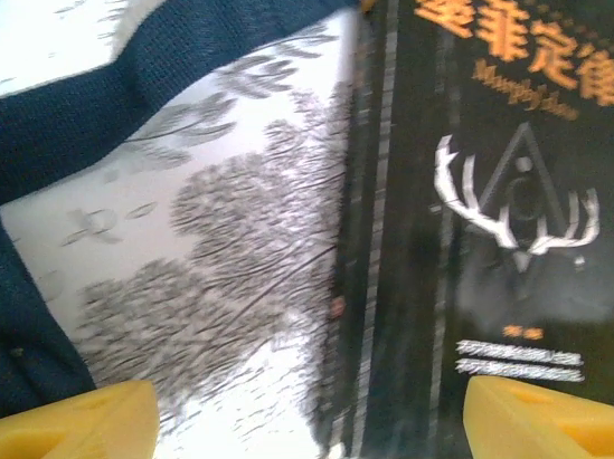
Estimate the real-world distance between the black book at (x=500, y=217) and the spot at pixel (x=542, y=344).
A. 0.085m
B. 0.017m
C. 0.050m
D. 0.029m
C
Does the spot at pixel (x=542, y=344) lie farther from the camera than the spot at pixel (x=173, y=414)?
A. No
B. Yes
B
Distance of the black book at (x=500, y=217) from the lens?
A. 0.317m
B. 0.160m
B
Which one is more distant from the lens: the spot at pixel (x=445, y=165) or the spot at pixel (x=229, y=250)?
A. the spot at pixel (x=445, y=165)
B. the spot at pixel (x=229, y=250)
A
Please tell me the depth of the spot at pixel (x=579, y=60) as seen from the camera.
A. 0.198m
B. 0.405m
A
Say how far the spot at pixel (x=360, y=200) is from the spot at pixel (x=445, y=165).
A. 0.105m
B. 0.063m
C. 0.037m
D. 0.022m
C
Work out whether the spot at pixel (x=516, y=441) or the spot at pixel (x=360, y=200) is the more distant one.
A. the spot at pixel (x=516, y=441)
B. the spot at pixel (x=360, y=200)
B
